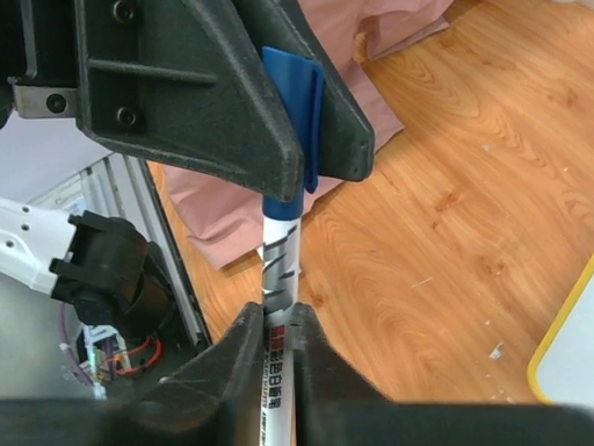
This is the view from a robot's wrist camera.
> What's the approach-axis offset to the marker from the fingertips? (Unit: centimeters) Round it.
2
